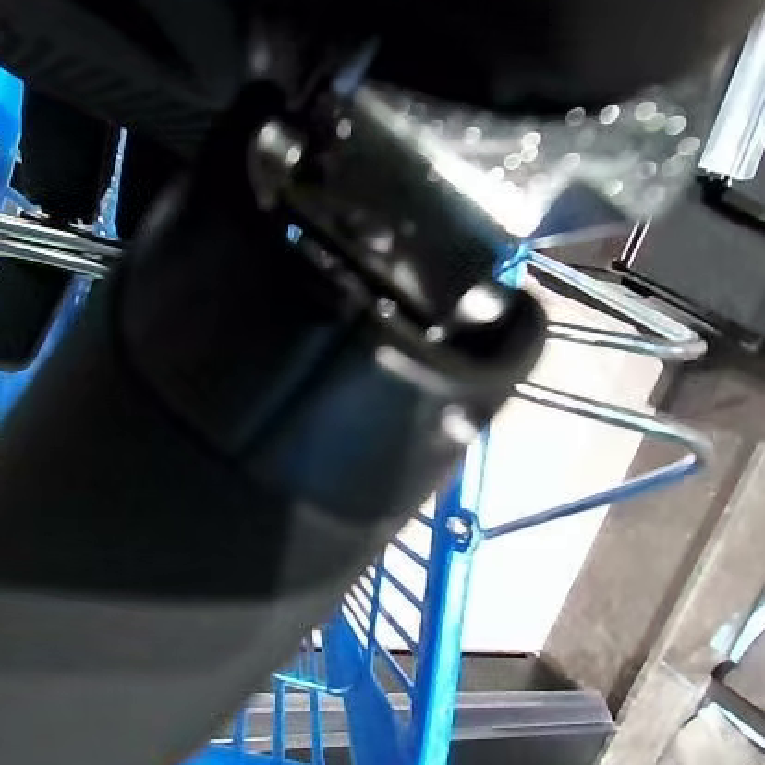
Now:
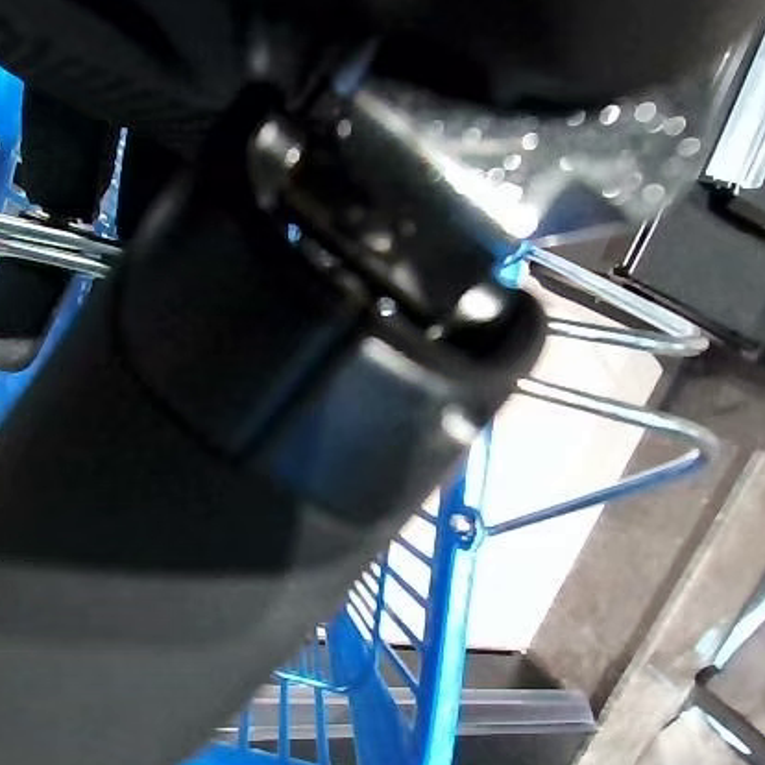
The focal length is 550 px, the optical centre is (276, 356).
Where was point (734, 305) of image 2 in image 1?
[731, 296]
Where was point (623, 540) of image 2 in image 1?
[632, 537]
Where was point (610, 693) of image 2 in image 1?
[628, 692]
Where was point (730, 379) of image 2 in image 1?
[731, 372]
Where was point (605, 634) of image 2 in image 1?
[619, 632]
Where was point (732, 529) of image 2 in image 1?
[741, 521]
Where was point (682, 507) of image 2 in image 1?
[689, 501]
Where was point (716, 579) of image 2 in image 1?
[727, 572]
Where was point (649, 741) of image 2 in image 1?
[669, 740]
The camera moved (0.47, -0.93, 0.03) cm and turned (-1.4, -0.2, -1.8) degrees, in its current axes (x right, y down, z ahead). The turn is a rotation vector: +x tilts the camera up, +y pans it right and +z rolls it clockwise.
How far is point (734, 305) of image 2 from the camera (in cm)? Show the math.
In image 1: (731, 296)
Lens distortion: small
Corrected for the turn = (731, 296) rotated by (1.4, 0.2, 1.8) degrees = (737, 297)
Disparity in y = 297 - 305 = -8 px, too small to triangulate
Depth ≈ 58.2 cm
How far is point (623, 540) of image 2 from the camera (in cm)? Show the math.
In image 1: (632, 537)
Lens distortion: small
Corrected for the turn = (632, 537) rotated by (1.4, 0.2, 1.8) degrees = (626, 534)
Disparity in y = 534 - 540 = -6 px, too small to triangulate
Depth ≈ 81.2 cm
